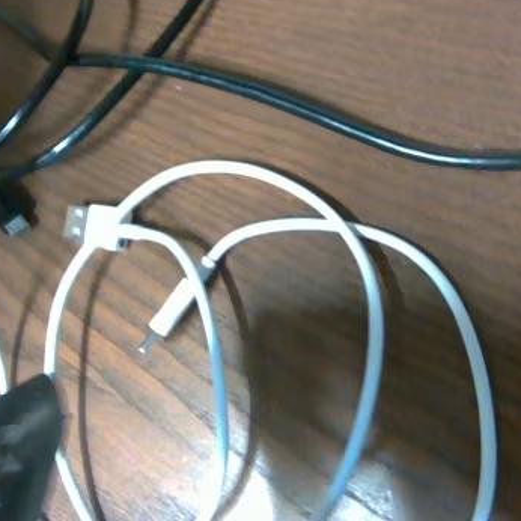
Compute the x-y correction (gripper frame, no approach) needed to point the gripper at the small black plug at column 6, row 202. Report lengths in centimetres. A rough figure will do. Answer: left 10, up 1
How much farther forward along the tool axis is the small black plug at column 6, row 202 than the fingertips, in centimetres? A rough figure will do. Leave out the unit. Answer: 9
